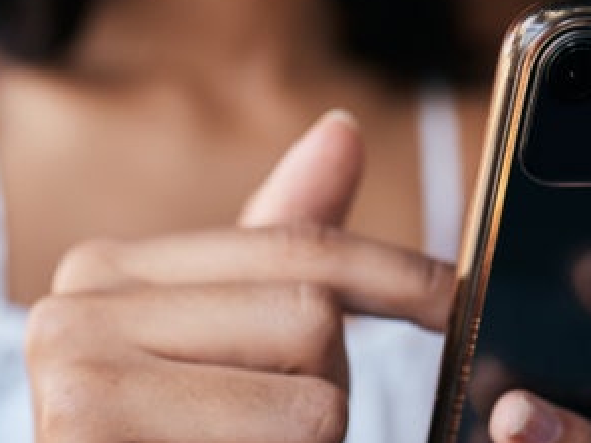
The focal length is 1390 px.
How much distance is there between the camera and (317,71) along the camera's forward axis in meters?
0.90

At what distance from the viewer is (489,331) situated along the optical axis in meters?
0.39

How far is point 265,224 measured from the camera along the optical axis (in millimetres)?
420

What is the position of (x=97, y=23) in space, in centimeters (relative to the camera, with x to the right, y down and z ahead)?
(-12, -12, 82)

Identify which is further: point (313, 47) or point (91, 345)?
point (313, 47)

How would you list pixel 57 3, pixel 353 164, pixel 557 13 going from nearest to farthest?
pixel 557 13
pixel 353 164
pixel 57 3

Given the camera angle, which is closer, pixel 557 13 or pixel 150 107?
pixel 557 13

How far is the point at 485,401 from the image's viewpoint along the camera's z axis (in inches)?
16.1

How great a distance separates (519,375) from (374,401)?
36cm

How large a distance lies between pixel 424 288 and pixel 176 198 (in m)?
0.42

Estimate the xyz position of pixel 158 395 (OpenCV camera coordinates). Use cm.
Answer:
(-4, 5, 38)

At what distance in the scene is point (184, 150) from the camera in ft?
2.68

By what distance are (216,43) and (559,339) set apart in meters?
0.48

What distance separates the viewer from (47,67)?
2.58ft

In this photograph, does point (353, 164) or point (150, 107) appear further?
point (150, 107)

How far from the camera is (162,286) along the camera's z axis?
0.39 meters

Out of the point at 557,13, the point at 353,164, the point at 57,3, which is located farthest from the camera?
the point at 57,3

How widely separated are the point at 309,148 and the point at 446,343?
8 cm

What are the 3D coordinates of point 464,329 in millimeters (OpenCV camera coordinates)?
(48, 30, 391)

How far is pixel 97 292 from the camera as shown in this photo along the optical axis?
0.39 metres

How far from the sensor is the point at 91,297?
392mm

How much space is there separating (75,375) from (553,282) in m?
0.14

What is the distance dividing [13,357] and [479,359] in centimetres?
39
